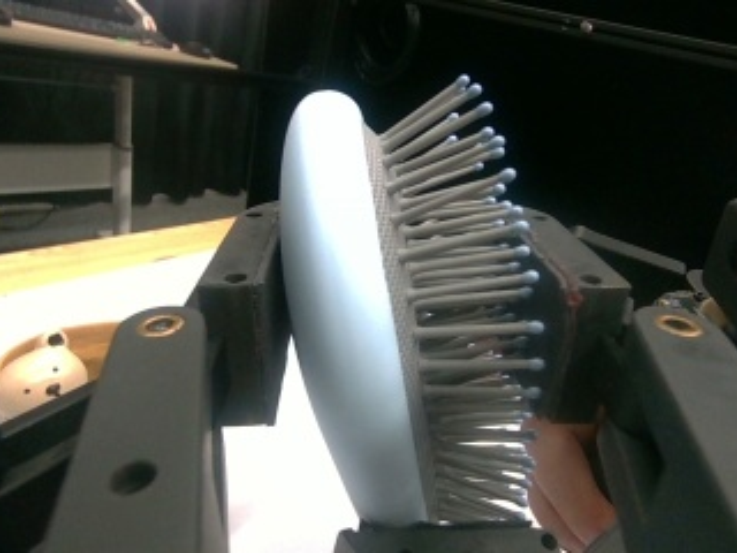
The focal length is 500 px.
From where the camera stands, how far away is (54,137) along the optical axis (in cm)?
155.0

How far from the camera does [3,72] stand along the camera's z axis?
1.381 metres

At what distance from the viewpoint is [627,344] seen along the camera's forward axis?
0.077m

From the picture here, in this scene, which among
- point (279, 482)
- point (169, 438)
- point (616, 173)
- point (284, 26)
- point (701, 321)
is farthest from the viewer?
point (284, 26)

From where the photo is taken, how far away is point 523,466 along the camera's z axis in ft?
0.306

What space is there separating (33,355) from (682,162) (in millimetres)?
1171

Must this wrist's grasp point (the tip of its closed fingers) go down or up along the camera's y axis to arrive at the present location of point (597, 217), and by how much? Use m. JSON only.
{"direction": "up", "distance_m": 0.132}

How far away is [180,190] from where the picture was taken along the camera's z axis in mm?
2351

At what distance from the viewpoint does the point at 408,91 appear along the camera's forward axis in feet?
4.735

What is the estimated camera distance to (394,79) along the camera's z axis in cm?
146.5

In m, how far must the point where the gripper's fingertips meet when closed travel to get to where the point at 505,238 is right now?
0.025

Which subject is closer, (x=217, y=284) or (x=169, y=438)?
(x=169, y=438)

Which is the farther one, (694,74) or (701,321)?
(694,74)

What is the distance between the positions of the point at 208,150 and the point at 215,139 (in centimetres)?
6.4

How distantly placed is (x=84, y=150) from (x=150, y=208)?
66.5 centimetres

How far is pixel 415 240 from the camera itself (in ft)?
0.323

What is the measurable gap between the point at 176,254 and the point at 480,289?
1.480 feet

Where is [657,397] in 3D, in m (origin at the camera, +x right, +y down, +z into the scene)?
(0.038, 0.016, 0.065)

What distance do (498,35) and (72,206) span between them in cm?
169.5

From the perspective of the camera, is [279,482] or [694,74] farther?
[694,74]

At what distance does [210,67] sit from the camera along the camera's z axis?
126.9 cm

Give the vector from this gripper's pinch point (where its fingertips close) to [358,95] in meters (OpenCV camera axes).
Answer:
(-0.037, -0.563, 1.459)

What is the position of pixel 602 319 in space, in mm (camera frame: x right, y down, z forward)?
(39, 7, 83)

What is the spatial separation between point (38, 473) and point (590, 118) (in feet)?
4.086

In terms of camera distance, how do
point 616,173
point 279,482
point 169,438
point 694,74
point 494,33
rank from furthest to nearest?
point 494,33, point 616,173, point 694,74, point 279,482, point 169,438

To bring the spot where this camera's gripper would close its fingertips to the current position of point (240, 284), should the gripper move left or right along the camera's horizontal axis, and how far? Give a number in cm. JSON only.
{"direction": "left", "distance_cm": 2.5}

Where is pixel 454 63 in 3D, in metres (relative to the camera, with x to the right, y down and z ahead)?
(0.229, -0.566, 1.324)
